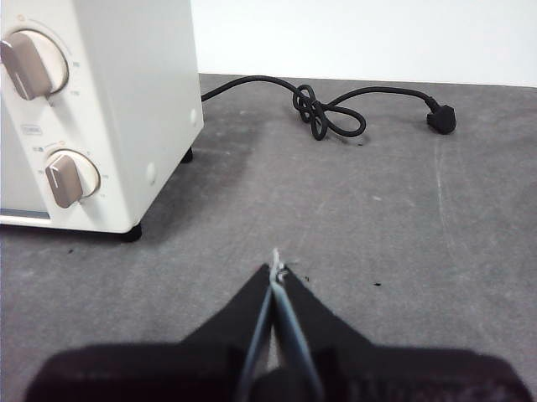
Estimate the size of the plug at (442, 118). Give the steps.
True size ≈ 3.5 cm
Endpoints: (436, 109), (450, 131)
Apparent size = √((450 − 436)² + (131 − 109)²) = 26 px
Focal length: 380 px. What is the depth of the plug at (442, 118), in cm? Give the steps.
Depth = focal length × true size / apparent size = 380 × 3.5 / 26 = 51.2 cm
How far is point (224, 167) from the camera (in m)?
0.434
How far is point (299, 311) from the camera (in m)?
0.093
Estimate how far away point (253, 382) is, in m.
0.090
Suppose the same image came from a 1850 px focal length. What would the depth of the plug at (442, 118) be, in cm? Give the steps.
Depth = focal length × true size / apparent size = 1850 × 3.5 / 26 = 249.0 cm
